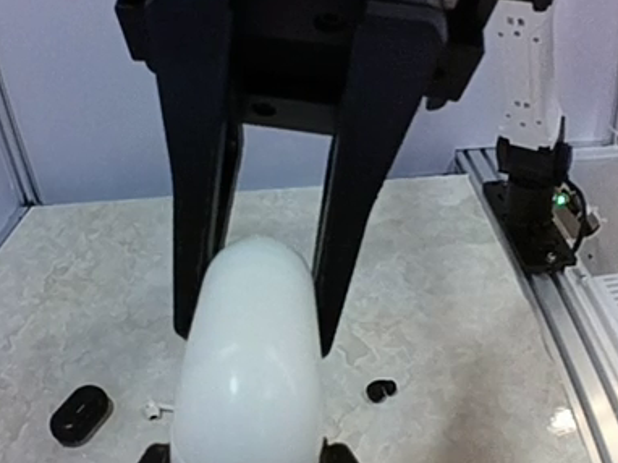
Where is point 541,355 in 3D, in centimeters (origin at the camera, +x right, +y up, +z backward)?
(22.7, -12.2, -49.9)

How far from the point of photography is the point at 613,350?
0.487 metres

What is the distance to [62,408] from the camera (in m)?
0.462

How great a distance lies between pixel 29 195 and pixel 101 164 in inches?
6.05

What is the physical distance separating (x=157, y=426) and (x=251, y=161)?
1.575 ft

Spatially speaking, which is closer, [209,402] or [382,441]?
[209,402]

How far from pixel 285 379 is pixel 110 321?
0.559 meters

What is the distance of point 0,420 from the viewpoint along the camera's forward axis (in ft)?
1.543

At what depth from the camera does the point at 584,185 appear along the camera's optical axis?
73.8cm

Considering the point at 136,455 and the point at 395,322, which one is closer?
the point at 136,455

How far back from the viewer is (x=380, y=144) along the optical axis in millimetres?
116

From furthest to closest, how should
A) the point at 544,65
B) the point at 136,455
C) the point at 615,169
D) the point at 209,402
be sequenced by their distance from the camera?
the point at 615,169 → the point at 544,65 → the point at 136,455 → the point at 209,402

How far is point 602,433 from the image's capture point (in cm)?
41.4

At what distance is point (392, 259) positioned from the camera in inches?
25.57

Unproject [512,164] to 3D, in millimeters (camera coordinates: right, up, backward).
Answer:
(234, 73, -603)

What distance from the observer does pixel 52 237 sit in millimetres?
748

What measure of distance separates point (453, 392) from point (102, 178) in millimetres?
669

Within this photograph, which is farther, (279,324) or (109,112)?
(109,112)

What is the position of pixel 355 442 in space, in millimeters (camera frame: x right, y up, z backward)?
(41, -178, -443)

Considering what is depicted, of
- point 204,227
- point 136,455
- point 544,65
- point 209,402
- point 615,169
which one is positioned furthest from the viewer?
point 615,169

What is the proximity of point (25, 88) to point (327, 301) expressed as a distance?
0.848m

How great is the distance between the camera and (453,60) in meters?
0.148

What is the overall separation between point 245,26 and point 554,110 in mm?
492
